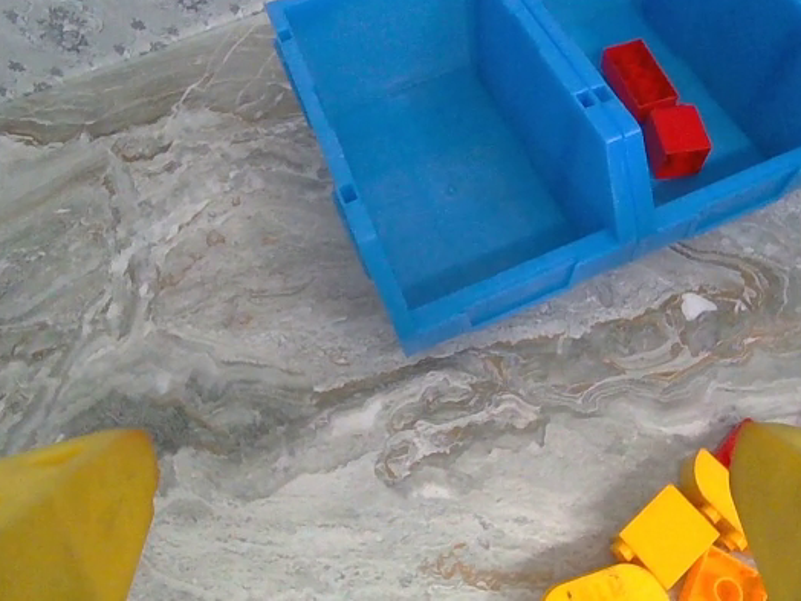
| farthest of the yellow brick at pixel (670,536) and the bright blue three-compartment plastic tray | the bright blue three-compartment plastic tray |
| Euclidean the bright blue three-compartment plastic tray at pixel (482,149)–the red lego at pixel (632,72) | 0.127 m |
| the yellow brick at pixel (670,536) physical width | 0.039 m |
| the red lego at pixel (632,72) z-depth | 0.452 m |
